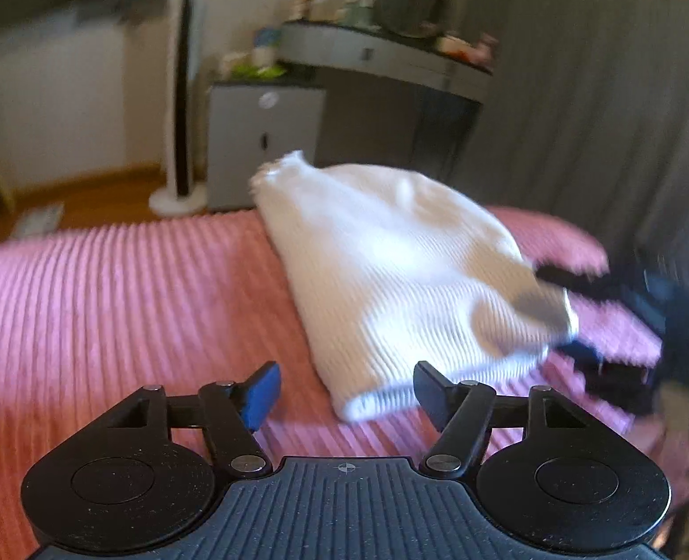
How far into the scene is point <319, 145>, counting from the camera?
156.8 centimeters
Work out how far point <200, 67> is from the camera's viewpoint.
103.6 centimeters
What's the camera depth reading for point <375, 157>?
173.2 centimeters
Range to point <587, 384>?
18.3 centimeters
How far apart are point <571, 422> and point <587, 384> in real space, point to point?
16.4 centimeters
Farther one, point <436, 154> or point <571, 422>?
point <436, 154>
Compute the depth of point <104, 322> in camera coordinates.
19.0 centimeters
